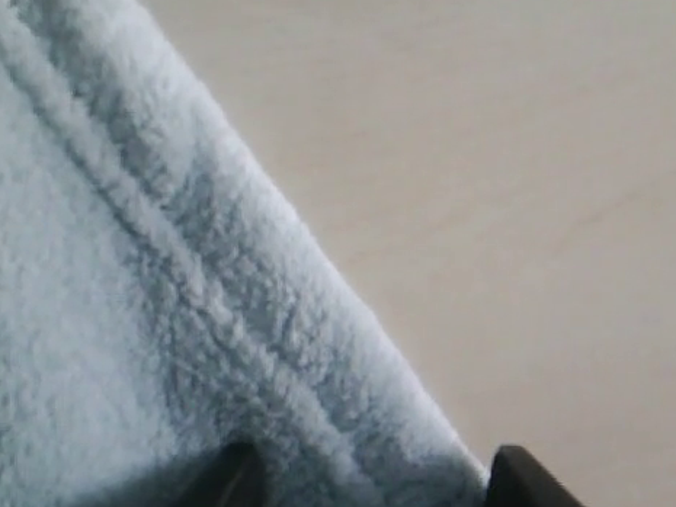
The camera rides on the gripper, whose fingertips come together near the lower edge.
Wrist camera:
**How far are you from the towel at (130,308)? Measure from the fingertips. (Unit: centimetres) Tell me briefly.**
It measures 5.0cm.

